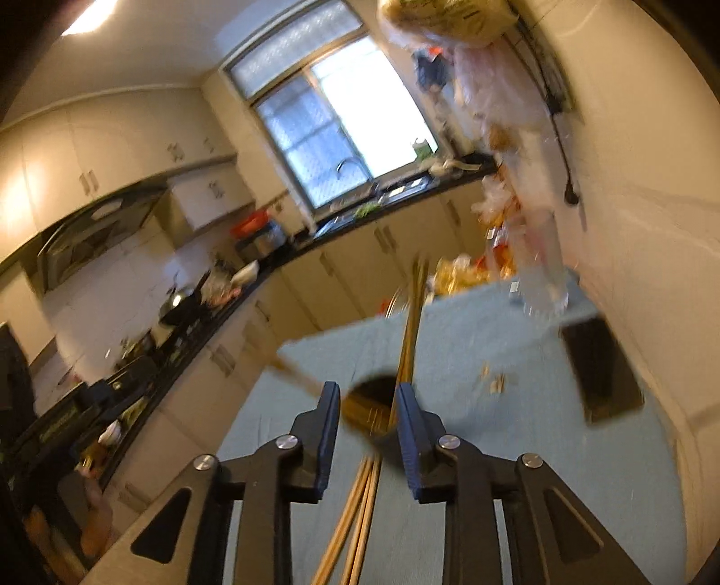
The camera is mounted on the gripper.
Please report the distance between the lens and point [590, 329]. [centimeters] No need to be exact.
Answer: 28 centimeters
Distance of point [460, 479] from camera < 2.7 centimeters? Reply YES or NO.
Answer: NO
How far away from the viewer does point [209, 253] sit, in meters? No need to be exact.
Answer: 1.82 meters
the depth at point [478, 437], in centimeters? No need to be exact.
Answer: 27 centimeters
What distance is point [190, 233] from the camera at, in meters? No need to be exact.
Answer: 1.44 meters
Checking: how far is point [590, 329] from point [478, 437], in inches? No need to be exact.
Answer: 8 inches
